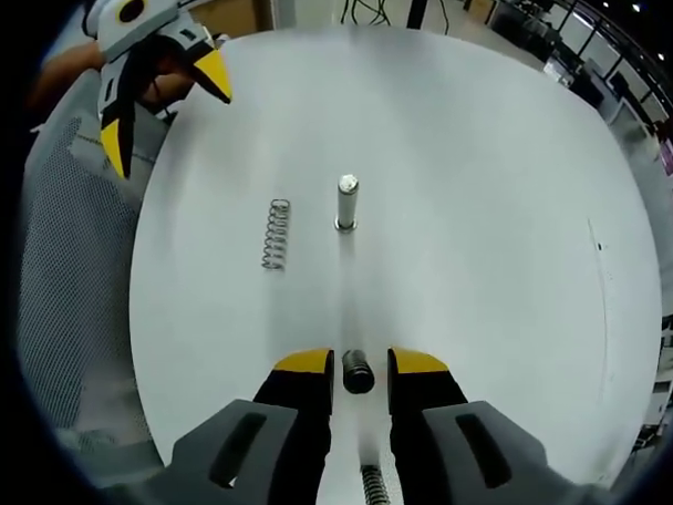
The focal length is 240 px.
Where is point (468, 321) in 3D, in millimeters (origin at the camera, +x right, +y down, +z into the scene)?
(103, 55, 157)

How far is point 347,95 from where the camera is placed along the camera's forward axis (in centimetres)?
22.3

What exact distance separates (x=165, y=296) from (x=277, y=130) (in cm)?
18.9

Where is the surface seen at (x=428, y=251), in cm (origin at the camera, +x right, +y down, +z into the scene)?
(7.2, 0.0, 17.3)

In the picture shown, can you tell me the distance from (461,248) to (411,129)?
13.2 centimetres

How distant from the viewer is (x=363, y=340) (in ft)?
0.511

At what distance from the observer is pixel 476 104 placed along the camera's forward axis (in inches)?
9.01

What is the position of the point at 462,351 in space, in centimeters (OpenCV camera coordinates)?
(9.6, 7.7, 15.1)

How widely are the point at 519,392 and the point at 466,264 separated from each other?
0.138m

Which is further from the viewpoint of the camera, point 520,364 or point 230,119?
point 230,119

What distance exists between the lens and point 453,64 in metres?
0.260

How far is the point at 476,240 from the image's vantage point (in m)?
0.176

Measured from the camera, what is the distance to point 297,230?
0.178 meters

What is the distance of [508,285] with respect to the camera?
16.4 centimetres

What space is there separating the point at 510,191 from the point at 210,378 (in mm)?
329

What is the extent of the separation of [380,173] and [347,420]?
20.0 centimetres

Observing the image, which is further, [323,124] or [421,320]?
[323,124]

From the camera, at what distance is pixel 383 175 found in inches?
7.56

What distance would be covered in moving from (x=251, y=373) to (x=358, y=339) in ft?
0.273

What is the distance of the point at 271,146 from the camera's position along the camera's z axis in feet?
0.663
